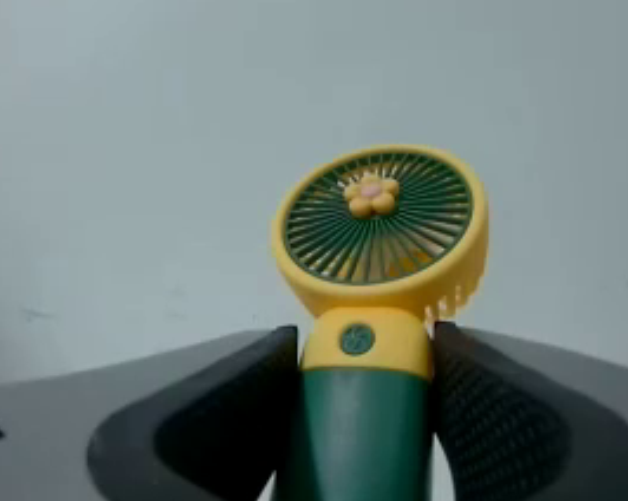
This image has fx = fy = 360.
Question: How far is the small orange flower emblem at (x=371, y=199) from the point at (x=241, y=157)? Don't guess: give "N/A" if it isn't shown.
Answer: 40.9 centimeters

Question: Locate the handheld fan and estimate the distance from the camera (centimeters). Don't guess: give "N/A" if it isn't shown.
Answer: (x=360, y=447), 9.3 centimeters

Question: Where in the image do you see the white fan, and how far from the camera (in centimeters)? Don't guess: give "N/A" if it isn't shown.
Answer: N/A

